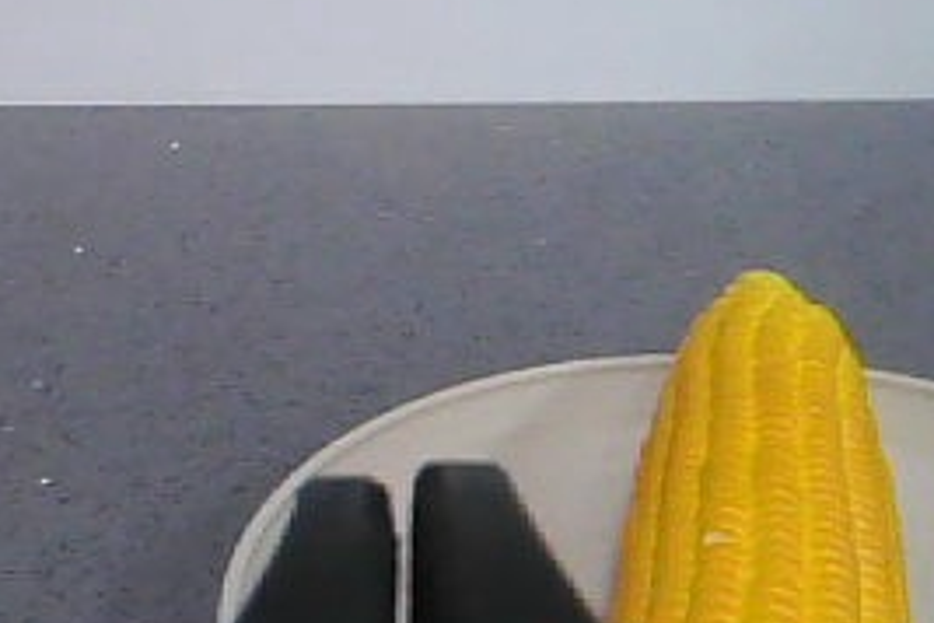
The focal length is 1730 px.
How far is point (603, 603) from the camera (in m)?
0.344
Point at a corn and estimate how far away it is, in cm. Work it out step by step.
Location: (764, 575)
Edges: (614, 605), (903, 574)
Apparent span = √((903 − 614)² + (605 − 574)²) = 291 px
Actual span ≈ 4.7 cm
Distance = focal length × actual span / apparent span = 1730 × 4.7 / 291 = 27.9 cm
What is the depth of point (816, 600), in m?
0.268
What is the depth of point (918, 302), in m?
0.500
